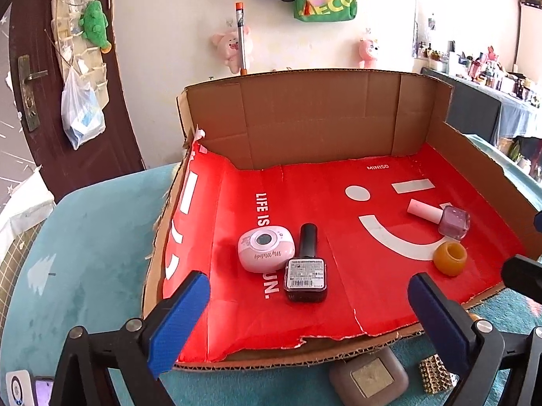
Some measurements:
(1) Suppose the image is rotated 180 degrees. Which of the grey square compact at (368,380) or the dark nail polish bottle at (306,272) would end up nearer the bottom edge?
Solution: the dark nail polish bottle
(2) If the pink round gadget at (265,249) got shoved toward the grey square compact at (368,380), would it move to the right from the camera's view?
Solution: yes
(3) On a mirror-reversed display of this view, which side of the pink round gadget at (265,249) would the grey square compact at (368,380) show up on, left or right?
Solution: left
